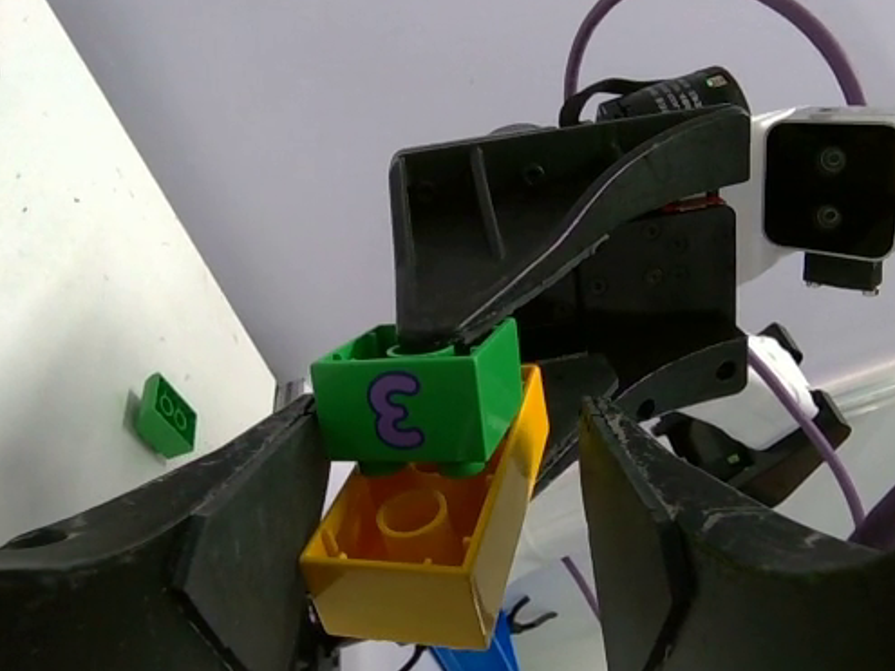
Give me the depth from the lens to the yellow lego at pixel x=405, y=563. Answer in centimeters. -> 11.7 cm.
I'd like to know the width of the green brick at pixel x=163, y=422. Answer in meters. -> 0.047 m.
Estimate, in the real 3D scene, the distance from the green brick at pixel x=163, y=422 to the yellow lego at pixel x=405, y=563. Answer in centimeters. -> 37.2 cm.
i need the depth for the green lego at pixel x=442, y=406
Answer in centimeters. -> 12.4 cm.
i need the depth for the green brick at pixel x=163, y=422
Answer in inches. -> 17.3 in.
